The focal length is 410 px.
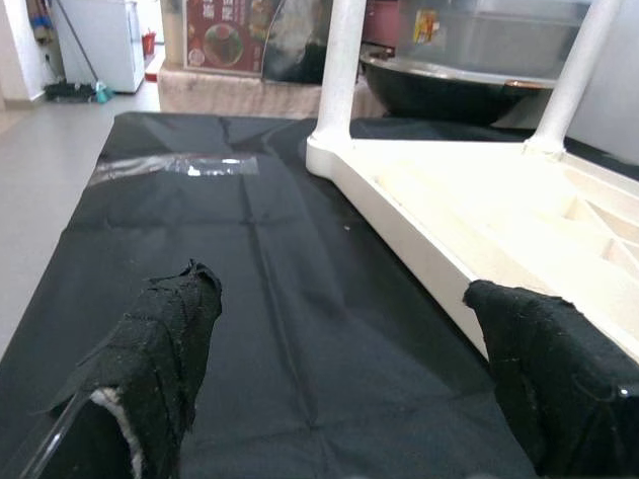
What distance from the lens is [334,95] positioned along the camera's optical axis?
1.553ft

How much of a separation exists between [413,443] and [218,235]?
0.219 metres

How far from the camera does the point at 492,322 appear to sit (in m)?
0.094

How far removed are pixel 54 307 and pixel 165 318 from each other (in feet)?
0.749

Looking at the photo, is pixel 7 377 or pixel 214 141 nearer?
pixel 7 377

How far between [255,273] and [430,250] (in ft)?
0.432

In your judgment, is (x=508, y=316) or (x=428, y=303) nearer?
(x=508, y=316)

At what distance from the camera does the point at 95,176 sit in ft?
1.367

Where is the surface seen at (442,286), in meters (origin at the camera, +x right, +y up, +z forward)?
(0.087, -0.033, 0.292)

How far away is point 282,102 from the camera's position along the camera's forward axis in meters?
1.014

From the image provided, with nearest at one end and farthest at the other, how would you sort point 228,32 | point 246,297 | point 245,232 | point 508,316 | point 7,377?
point 508,316, point 7,377, point 246,297, point 245,232, point 228,32

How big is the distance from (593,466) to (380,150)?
47.5 centimetres

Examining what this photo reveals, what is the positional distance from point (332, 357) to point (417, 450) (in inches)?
2.65

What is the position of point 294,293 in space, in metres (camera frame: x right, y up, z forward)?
(-0.018, -0.038, 0.288)

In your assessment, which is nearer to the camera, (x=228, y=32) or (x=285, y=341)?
(x=285, y=341)

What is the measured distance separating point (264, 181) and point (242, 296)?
194mm

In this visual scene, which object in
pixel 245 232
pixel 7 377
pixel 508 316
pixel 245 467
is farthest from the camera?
pixel 245 232

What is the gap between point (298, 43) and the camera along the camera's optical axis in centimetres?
96.7

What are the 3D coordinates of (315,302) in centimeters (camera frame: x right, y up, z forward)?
(-0.3, -4.3, 28.1)

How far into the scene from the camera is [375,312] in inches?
10.97

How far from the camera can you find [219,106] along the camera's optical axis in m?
0.990

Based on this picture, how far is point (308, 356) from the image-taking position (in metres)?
0.238

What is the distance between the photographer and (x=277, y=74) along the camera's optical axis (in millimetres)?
984
